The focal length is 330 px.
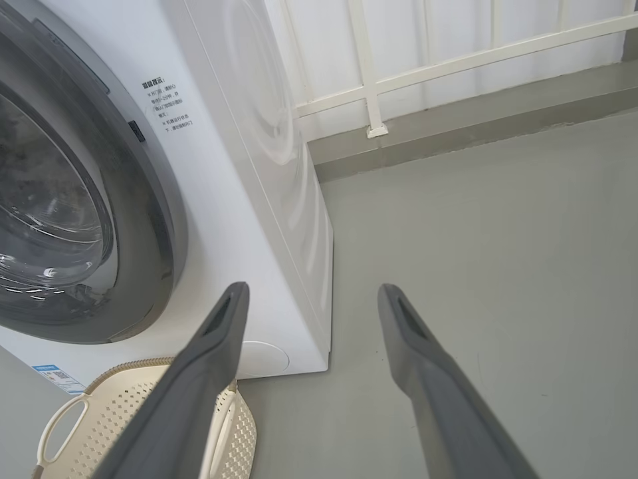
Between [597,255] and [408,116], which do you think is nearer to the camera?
[597,255]

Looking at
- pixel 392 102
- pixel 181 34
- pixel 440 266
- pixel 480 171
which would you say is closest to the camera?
pixel 181 34

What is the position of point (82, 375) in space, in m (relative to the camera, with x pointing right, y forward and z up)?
(-0.453, 0.591, -0.261)

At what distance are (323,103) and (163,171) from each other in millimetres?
826

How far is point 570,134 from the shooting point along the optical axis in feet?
2.96

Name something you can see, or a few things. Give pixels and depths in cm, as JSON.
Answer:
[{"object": "low grey kerb", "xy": [509, 110], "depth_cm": 95.0}]

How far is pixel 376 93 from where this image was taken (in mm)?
1018

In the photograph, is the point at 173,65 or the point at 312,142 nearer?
the point at 173,65

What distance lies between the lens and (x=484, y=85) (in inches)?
41.51

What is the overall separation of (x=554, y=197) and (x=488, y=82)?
1.714 feet

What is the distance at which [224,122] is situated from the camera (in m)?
0.32

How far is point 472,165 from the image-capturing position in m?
0.92

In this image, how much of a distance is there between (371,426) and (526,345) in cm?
25.5

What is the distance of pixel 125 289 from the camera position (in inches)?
14.55

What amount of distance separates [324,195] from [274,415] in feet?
2.25

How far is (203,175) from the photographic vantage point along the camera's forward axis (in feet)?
1.07

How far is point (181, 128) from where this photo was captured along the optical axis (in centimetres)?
30.0

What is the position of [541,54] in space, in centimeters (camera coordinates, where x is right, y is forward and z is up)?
(67.7, 99.3, 56.2)
